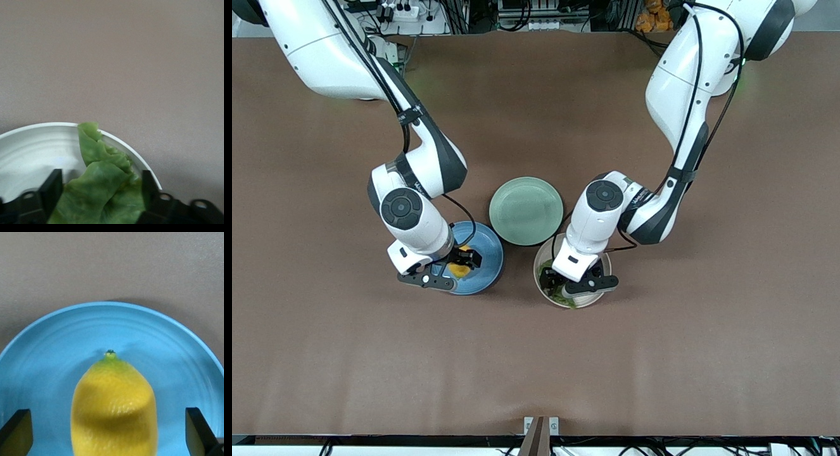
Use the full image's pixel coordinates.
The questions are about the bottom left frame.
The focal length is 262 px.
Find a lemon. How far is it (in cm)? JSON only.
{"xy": [112, 419], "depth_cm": 15.6}
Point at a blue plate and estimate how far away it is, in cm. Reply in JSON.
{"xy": [31, 364], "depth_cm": 20.6}
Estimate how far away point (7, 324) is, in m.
0.218
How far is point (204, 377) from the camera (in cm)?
20.0
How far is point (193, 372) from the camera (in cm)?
20.2
